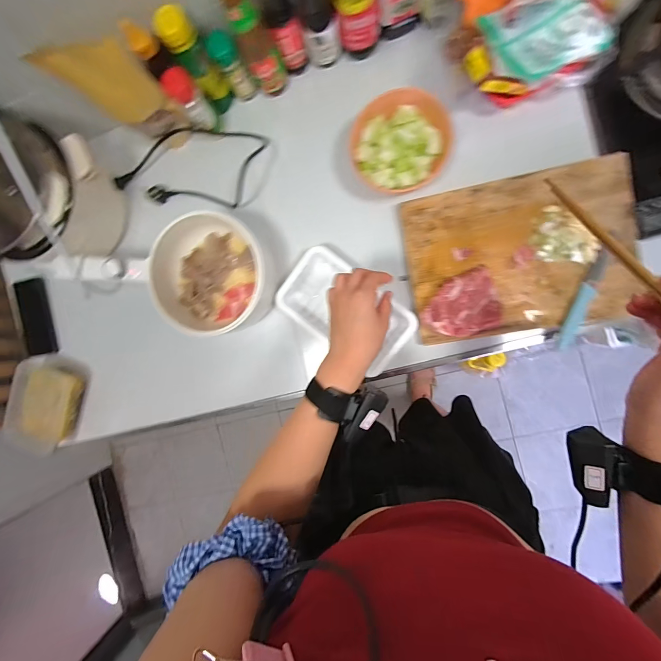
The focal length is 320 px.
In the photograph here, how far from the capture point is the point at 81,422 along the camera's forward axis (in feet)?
2.22

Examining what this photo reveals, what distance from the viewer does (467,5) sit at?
1.432 feet

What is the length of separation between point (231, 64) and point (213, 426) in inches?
52.11

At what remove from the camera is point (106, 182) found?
1.911 ft

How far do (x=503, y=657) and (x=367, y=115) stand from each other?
1.959ft

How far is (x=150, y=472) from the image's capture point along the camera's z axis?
57.22 inches

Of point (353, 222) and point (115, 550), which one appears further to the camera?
point (115, 550)

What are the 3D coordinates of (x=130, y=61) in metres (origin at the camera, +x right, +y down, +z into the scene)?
(-0.282, -0.381, 0.458)

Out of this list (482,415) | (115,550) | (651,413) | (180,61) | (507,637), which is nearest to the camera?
(507,637)

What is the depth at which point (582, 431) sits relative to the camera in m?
0.31

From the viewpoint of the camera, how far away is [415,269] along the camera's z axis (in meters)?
0.53

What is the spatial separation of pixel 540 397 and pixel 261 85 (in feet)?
4.24

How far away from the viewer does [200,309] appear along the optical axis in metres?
0.57

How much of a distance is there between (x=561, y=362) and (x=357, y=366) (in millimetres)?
1175

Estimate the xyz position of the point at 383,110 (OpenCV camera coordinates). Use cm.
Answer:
(8.0, -33.6, 49.3)

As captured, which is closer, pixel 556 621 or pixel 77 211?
pixel 556 621

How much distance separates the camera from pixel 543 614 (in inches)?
7.78

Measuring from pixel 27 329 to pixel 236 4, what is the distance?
0.74m

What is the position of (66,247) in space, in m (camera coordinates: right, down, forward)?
(-0.416, -0.131, 0.511)

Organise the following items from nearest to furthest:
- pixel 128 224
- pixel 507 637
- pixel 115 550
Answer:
pixel 507 637 < pixel 128 224 < pixel 115 550

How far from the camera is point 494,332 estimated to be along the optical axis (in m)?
0.53

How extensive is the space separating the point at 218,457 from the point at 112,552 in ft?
2.19
